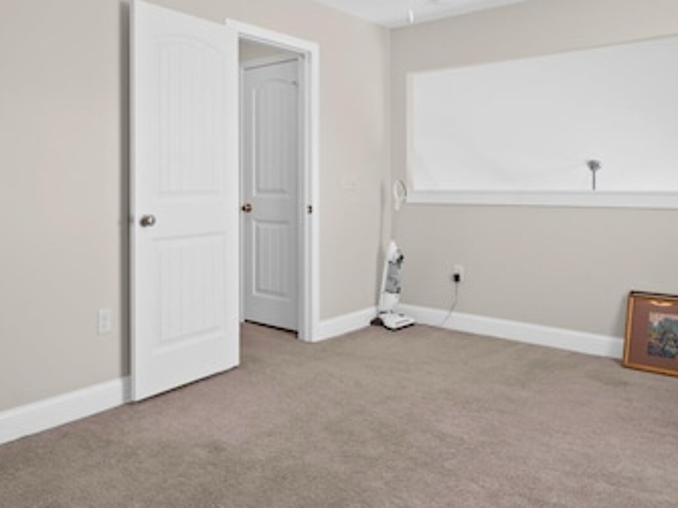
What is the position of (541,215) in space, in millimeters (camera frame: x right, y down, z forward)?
(1447, -302, 4360)

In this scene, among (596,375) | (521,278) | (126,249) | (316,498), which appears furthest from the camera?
(521,278)

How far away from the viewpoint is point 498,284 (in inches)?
180

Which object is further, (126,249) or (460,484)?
(126,249)

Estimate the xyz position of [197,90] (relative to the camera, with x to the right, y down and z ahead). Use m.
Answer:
(-0.83, -0.96, 3.21)

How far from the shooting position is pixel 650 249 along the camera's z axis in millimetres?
4005

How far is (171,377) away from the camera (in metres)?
3.23

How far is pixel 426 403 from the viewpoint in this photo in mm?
3222

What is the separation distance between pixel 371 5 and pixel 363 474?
330 cm

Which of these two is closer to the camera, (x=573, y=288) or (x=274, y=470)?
(x=274, y=470)

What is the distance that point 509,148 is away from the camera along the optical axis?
484 centimetres

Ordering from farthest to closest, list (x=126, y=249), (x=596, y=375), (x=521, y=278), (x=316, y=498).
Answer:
1. (x=521, y=278)
2. (x=596, y=375)
3. (x=126, y=249)
4. (x=316, y=498)

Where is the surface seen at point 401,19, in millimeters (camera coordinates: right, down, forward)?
(507, -1945, 4647)

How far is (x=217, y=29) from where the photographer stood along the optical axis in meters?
3.30

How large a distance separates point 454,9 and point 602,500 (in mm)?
3466

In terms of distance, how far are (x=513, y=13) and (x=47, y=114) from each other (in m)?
3.37

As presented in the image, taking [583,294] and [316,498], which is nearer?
[316,498]

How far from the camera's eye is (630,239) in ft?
13.3

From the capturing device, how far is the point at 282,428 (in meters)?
2.85

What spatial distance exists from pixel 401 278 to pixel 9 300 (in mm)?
3236

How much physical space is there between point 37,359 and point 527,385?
2664mm

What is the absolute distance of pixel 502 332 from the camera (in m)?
4.59

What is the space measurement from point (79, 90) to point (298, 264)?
7.21 ft
